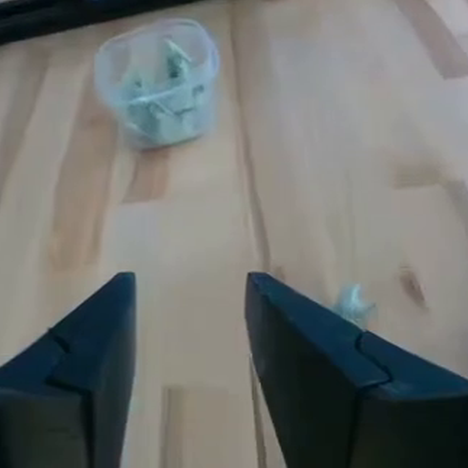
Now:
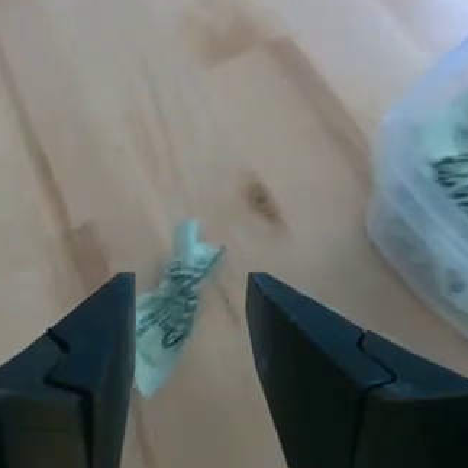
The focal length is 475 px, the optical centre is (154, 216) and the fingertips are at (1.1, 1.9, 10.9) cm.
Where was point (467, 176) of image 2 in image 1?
out of view
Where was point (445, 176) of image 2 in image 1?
out of view
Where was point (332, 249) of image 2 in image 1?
[461, 336]
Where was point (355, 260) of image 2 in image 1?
out of view
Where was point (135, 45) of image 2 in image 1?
[342, 163]
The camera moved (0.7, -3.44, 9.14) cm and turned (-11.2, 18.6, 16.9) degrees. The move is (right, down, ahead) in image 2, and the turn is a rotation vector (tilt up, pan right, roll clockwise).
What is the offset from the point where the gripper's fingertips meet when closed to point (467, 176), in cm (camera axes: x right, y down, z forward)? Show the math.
Same point in image 1: out of view, so can't triangulate
Estimated depth ≈ 11.8 cm
Right of the camera = (x - centre x) * depth / focal length = (467 - 154) * 11.8 / 475 = 7.8 cm
Down from the camera = (y - centre y) * depth / focal length = (176 - 216) * 11.8 / 475 = -1.0 cm
Offset = (right, down, depth) - fingertips = (7.8, -1.0, 11.8) - (1.1, 1.9, 10.9) = (6.7, -2.9, 0.9) cm
Would closing now pinch that exact spot? no
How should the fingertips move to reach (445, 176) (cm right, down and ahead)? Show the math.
Same point in image 1: out of view, so can't triangulate
Estimated depth ≈ 11.7 cm
Right of the camera = (x - centre x) * depth / focal length = (445 - 154) * 11.7 / 475 = 7.2 cm
Down from the camera = (y - centre y) * depth / focal length = (176 - 216) * 11.7 / 475 = -1.0 cm
Offset = (right, down, depth) - fingertips = (7.2, -1.0, 11.7) - (1.1, 1.9, 10.9) = (6.1, -2.9, 0.8) cm
Would closing now pinch that exact spot? no
